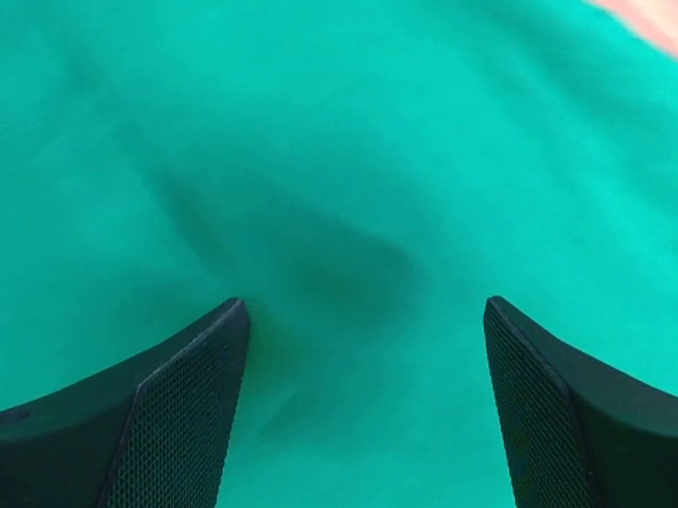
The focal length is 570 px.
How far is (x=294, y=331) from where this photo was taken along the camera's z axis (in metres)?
0.169

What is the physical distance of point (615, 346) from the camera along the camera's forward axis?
0.202 metres

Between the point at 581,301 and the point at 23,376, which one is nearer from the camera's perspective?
the point at 23,376

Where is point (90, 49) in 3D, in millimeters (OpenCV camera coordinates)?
(-62, -51, 143)

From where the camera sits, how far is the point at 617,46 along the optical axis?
17.4 cm

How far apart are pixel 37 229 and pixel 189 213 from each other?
3.7 centimetres

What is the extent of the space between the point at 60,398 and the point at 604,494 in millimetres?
78

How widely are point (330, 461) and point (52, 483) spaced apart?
12.2cm

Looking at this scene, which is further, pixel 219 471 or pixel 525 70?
pixel 525 70

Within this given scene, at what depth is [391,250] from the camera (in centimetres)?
17.3

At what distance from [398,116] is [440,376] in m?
0.084

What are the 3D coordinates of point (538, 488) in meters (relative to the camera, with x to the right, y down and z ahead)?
(0.036, 0.042, 0.099)

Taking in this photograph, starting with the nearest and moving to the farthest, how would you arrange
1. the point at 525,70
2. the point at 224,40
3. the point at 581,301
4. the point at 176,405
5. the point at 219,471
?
the point at 176,405
the point at 219,471
the point at 224,40
the point at 525,70
the point at 581,301

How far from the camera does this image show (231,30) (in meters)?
0.151

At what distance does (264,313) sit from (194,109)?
60 millimetres

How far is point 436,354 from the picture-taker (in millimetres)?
183

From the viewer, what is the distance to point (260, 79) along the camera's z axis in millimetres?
155

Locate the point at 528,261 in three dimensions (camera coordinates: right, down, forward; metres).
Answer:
(0.064, 0.003, 0.186)

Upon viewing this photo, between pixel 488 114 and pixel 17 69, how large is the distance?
0.129 metres

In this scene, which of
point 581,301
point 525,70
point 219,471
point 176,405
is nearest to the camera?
point 176,405

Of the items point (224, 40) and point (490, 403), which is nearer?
point (224, 40)

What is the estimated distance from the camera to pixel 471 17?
0.165 meters

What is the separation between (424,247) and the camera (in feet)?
0.576
